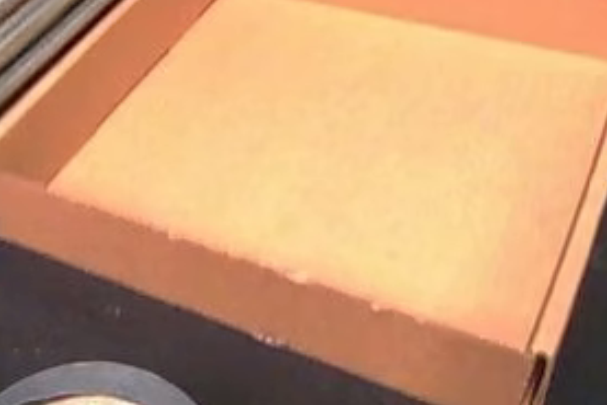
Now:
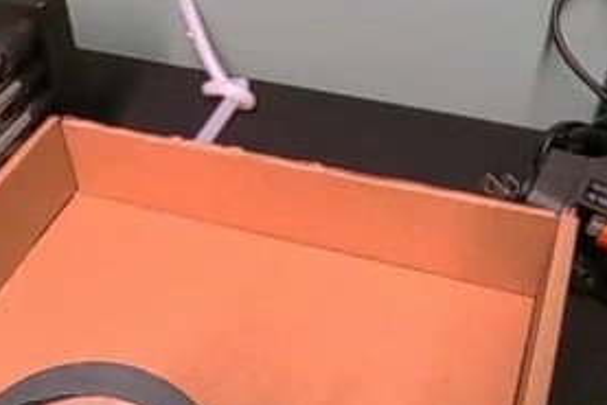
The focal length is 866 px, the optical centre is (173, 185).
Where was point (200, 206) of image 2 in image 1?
out of view
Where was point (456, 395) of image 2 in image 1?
[557, 121]
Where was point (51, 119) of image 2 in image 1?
out of view
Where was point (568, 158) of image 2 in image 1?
out of view
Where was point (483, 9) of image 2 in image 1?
out of view
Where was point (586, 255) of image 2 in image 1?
out of view
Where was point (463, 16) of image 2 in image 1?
out of view
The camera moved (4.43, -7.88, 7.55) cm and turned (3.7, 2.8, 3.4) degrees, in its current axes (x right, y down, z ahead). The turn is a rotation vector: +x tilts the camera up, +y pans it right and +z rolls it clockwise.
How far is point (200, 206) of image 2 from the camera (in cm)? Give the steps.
In image 1: out of view, so can't triangulate
Depth by eye ~ 35.0 cm
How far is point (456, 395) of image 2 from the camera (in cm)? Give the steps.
In image 1: (557, 121)
Lens distortion: small
Corrected for the turn = (557, 121) rotated by (-3.7, -2.8, -3.4) degrees = (503, 157)
Parallax in y = 157 - 395 = -238 px
Pixels from centre = 157 - 185 = -28 px
Depth = (focal length * move down - pixels from centre * move ahead) / parallax = (866 * (-7.88) - (-28) * 7.55) / (-238) = (-6824.08 - (-211.4)) / (-238) = -6612.68 / (-238) = 27.8 cm
